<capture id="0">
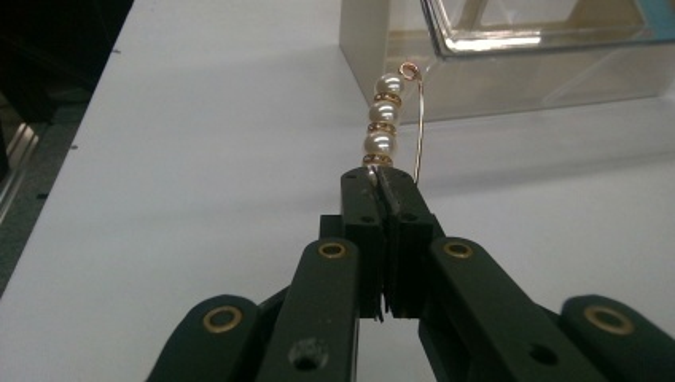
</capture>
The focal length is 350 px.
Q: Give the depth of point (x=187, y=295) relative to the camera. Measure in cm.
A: 16.9
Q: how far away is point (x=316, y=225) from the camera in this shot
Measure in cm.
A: 20.0
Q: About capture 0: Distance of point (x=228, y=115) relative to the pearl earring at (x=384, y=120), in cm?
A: 15.9
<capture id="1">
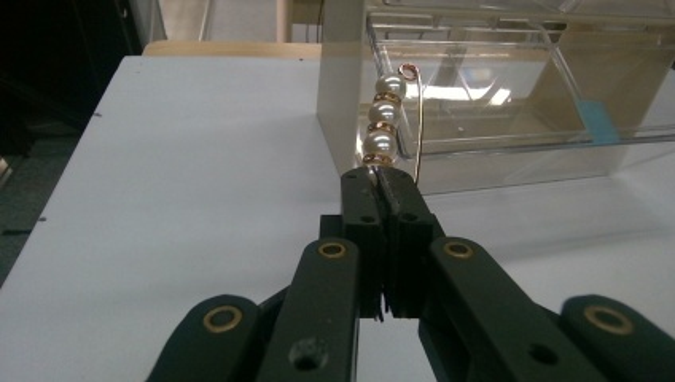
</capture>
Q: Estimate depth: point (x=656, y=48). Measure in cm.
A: 25.8
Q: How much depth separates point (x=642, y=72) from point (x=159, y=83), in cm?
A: 11.0
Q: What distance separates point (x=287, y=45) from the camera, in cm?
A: 50.7
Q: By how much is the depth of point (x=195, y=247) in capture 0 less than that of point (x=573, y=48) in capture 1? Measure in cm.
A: 6.0
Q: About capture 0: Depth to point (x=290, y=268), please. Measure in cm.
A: 18.2
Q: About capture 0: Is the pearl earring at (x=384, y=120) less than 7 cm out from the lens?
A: no
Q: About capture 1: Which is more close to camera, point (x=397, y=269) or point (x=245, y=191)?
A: point (x=397, y=269)
